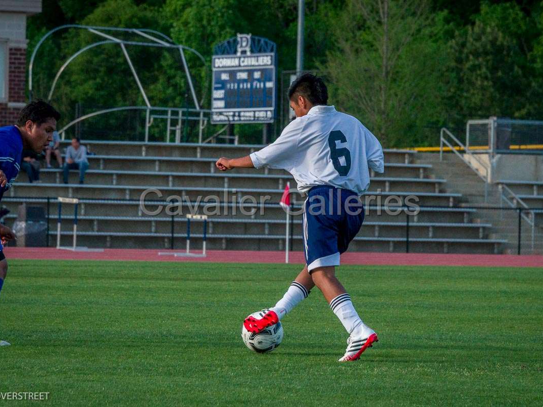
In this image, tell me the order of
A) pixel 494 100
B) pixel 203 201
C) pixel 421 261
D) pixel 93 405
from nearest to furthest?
pixel 93 405, pixel 421 261, pixel 203 201, pixel 494 100

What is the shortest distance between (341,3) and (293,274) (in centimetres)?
4604

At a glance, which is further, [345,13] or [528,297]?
[345,13]

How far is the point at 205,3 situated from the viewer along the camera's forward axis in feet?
177

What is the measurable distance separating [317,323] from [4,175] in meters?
3.73

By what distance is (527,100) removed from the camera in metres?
51.4

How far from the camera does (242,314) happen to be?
9.50 m

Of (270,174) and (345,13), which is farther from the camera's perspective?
(345,13)

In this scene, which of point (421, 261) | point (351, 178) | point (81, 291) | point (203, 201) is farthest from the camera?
point (203, 201)

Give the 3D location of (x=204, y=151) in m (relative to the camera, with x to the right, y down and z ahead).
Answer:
(-2.18, -1.71, 29.74)

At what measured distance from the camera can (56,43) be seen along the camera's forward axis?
6396cm

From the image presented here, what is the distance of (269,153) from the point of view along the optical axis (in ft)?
22.5

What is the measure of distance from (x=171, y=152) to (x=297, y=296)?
22834 mm

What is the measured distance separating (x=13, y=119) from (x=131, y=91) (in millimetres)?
33849

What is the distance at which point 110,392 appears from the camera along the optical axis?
5.33 meters

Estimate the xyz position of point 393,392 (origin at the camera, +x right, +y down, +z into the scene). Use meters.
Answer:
(0.74, 1.14, 5.49)

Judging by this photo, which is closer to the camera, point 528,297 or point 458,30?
point 528,297

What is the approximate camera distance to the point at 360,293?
12.4 m

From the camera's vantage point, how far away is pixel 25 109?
23.1 ft

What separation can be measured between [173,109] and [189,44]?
76.2 feet

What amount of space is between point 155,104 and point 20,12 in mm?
31558

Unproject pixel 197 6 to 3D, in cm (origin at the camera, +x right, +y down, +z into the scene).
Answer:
(-438, -1171, 5398)

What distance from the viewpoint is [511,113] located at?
169 ft
